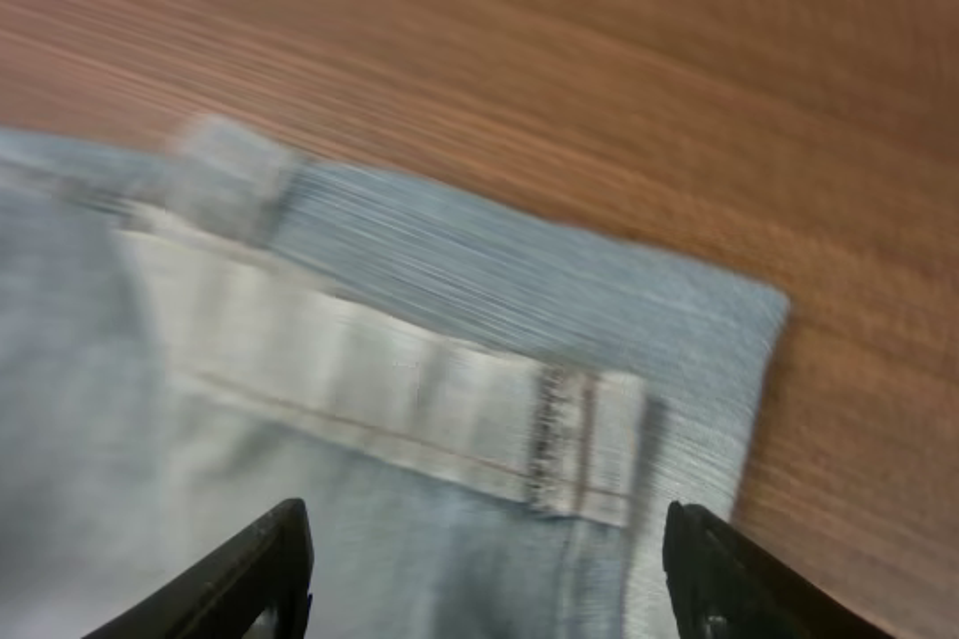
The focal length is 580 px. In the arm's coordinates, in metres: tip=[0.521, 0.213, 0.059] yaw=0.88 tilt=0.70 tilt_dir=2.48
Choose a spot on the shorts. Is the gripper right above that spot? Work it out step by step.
Shorts: pixel (382, 283)
Where the gripper would land: (506, 508)
Offset right in the image ≈ -0.038 m
Offset up in the image ≈ 0.065 m
Image right, in the arm's axes = (cos(yaw), sin(yaw)) = (cos(0.88), sin(0.88)) = (0.637, 0.771)
Image up, in the arm's axes = (-sin(yaw), cos(yaw)) = (-0.771, 0.637)
Move = offset right × image right + offset up × image up = -0.038 × (0.637, 0.771) + 0.065 × (-0.771, 0.637) = (-0.074, 0.012) m
Target = tip + move = (0.521, 0.213) + (-0.074, 0.012) = (0.447, 0.225) m
Length of the move = √((-0.074)² + 0.012²) = 0.075 m
Lined up (within 0.02 m)? 0.075 ≥ 0.02, so no
